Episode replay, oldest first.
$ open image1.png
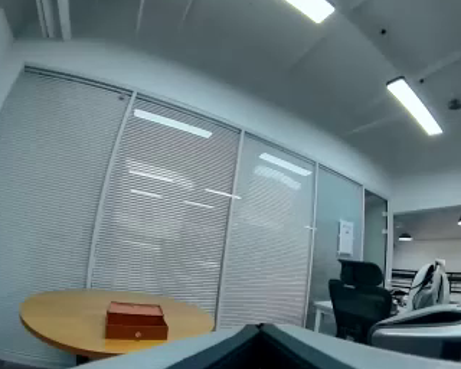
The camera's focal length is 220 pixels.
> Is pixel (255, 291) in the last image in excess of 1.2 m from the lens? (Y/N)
Y
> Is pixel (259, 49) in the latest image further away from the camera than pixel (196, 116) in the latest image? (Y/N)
Y
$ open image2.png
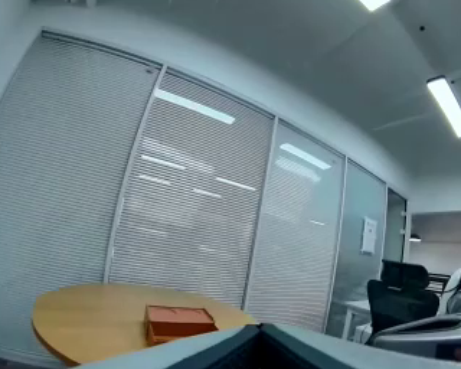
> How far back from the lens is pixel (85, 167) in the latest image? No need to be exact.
1.4 m, roughly.
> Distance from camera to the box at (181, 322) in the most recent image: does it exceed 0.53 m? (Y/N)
Y
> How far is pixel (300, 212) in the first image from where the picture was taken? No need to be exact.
The camera is 2.5 m from pixel (300, 212) in the first image.
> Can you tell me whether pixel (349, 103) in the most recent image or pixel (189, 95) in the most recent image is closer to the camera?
I'd say pixel (189, 95) in the most recent image.
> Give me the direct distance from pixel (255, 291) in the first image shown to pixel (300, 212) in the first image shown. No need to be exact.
1.1 m
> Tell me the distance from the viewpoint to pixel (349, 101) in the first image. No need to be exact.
Depth: 3.0 m.
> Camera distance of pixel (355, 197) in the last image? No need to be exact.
Roughly 2.5 m from the viewpoint.
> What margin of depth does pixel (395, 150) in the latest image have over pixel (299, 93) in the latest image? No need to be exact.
It's 0.9 m farther away.
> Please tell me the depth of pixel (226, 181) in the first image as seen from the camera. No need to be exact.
The depth is 2.2 m.
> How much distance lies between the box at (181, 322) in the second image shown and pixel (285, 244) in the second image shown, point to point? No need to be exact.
It comes to 1.5 m.
